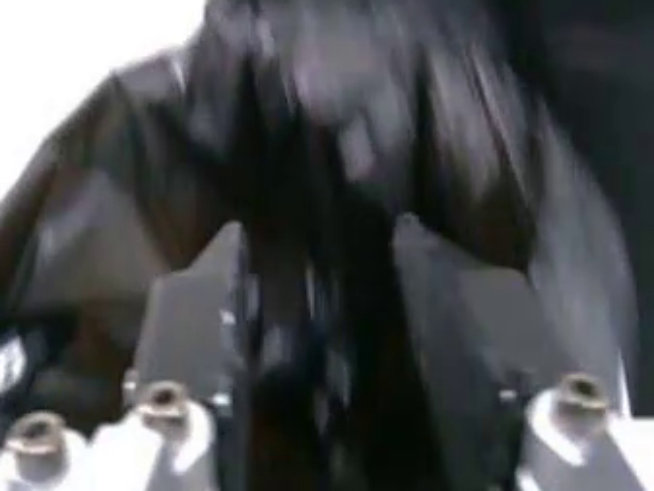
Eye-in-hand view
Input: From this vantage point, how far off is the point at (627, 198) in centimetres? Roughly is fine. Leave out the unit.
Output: 32
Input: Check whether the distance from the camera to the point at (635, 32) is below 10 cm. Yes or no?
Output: No.
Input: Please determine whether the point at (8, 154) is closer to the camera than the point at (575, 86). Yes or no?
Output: No.
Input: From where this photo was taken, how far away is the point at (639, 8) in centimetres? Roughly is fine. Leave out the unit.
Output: 30
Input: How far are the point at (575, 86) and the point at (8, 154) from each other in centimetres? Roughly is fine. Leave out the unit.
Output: 40
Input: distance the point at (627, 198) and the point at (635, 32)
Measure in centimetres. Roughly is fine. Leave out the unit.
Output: 6
